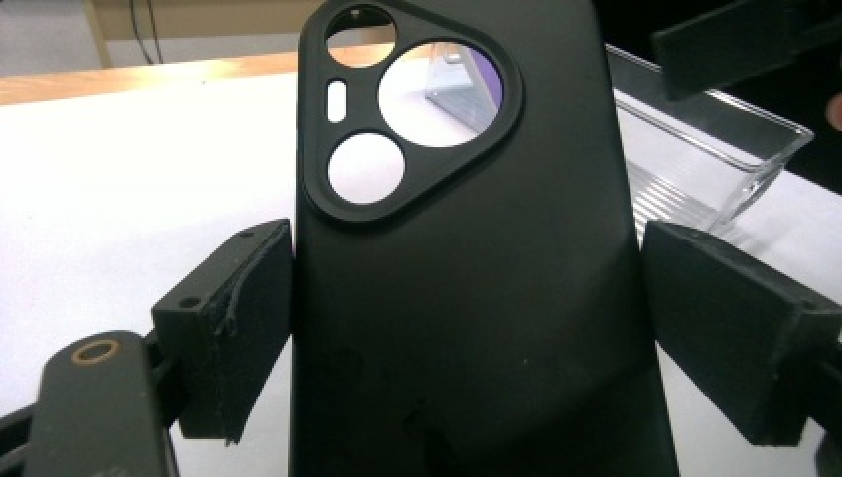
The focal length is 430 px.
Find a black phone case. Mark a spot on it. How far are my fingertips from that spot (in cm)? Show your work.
Where the fingertips would meet: at (459, 246), depth ≈ 11.2 cm
Black phone case: at (475, 362), depth ≈ 7.8 cm
Ahead = object depth − fingertip depth = 7.8 − 11.2 = -3.4 cm
Right of the fingertips ≈ 0.0 cm
Down from the fingertips ≈ 2.1 cm
Total distance = √(ahead² + right² + down²) = √((-3.4)² + 0.0² + 2.1²) = 4.0 cm
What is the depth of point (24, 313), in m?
0.176
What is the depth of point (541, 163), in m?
0.088
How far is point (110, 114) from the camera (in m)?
0.298
